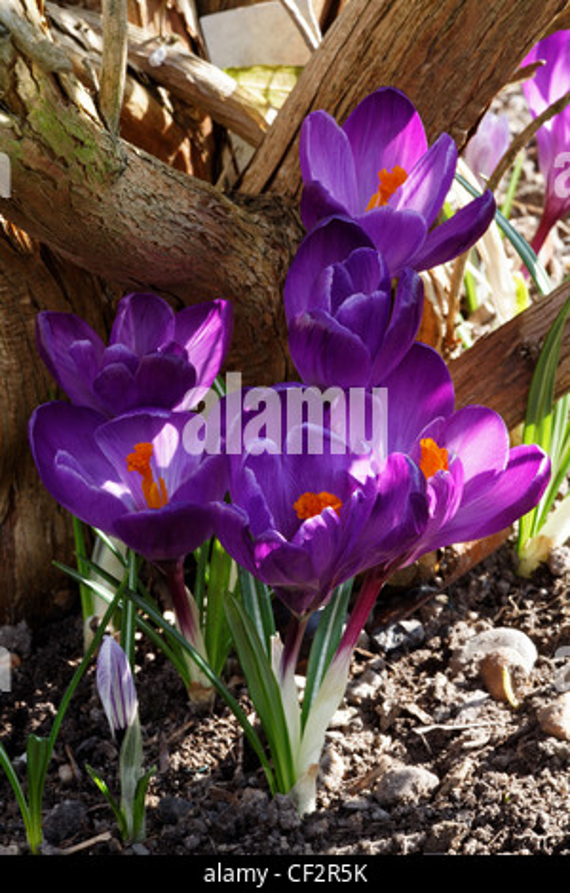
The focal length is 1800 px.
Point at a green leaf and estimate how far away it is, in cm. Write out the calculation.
Location: (211, 679)
Endpoints: (128, 589), (274, 791)
Size in the image = sqrt((274 - 128)**2 + (791 - 589)**2) = 249 px
Actual size ~ 7.1 cm
Distance from the camera = focal length * actual size / size in the image = 1800 * 7.1 / 249 = 51.3 cm
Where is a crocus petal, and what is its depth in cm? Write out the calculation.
Location: (75, 462)
Endpoints: (46, 403), (111, 532)
Size in the image = sqrt((111 - 46)**2 + (532 - 403)**2) = 144 px
Actual size ~ 4.0 cm
Distance from the camera = focal length * actual size / size in the image = 1800 * 4.0 / 144 = 50.0 cm
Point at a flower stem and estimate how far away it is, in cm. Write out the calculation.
Location: (189, 629)
Endpoints: (173, 561), (206, 705)
Size in the image = sqrt((206 - 173)**2 + (705 - 561)**2) = 148 px
Actual size ~ 4.3 cm
Distance from the camera = focal length * actual size / size in the image = 1800 * 4.3 / 148 = 52.3 cm
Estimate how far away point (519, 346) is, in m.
0.576
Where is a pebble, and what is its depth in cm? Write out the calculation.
Location: (493, 646)
Endpoints: (453, 654), (532, 645)
Size in the image = sqrt((532 - 453)**2 + (654 - 645)**2) = 80 px
Actual size ~ 2.6 cm
Distance from the camera = focal length * actual size / size in the image = 1800 * 2.6 / 80 = 58.5 cm
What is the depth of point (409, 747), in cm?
54.7
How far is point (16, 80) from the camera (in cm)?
48.6
